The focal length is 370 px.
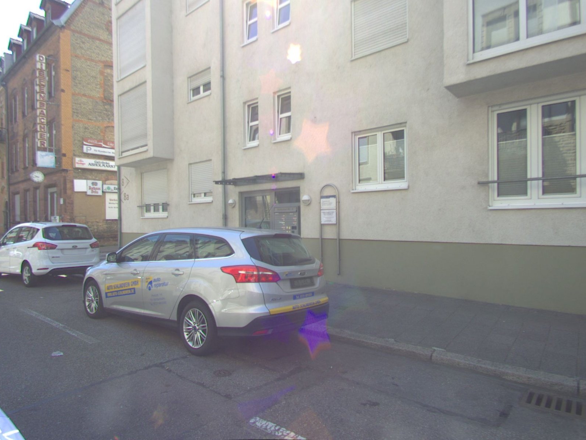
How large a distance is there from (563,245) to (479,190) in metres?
1.41

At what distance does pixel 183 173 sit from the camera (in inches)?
468

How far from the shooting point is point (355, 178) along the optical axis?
7.96m

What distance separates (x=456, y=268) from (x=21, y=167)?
2817cm

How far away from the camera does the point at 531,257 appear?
5.97 meters

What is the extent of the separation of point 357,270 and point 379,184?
5.95 feet

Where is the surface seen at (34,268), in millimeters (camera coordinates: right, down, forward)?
(-6155, 1115, 8370)

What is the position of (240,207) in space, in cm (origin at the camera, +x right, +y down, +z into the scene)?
(-149, -34, 1022)

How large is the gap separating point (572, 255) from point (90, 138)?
21950 mm

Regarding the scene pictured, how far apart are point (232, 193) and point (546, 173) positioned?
23.6 feet

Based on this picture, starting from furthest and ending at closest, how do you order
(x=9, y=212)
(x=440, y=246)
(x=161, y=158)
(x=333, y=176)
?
1. (x=9, y=212)
2. (x=161, y=158)
3. (x=333, y=176)
4. (x=440, y=246)

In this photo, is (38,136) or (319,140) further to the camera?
(38,136)

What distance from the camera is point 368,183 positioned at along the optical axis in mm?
7784

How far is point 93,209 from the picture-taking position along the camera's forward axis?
66.5 feet

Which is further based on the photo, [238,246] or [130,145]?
[130,145]

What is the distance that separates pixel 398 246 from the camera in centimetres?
733

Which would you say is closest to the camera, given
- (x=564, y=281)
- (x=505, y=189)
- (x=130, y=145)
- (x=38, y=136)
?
(x=564, y=281)

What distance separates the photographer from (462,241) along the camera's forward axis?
6.61m

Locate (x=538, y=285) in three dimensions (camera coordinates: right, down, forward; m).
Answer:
(3.80, 0.98, 5.92)

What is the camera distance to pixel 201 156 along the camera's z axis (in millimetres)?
11263

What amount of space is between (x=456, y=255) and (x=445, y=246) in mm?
235

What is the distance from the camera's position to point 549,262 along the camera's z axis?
584 centimetres
